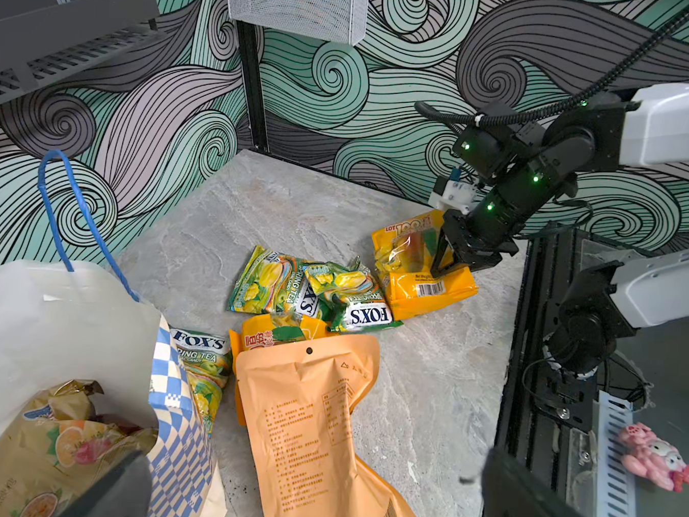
lens-to-gold foil bag near 45,461 distance: 34.0 centimetres
lens-to-point 432,170 distance: 80.8 centimetres
lens-to-point 619,117 distance: 33.2 centimetres
lens-to-point 657,366 distance: 54.3 centimetres
lens-to-point 92,43 distance: 38.5 centimetres
